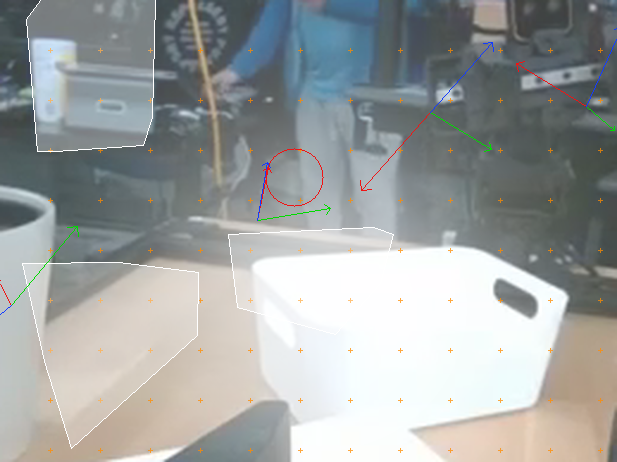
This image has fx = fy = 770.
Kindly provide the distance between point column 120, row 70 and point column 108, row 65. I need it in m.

0.04

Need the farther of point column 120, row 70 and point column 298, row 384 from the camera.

point column 120, row 70

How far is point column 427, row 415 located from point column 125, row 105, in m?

1.85

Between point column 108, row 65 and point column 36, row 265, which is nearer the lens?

point column 36, row 265

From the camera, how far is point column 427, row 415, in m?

0.48

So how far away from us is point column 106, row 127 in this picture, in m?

2.20

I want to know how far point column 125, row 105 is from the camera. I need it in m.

2.19

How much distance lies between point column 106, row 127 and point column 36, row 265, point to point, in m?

1.85

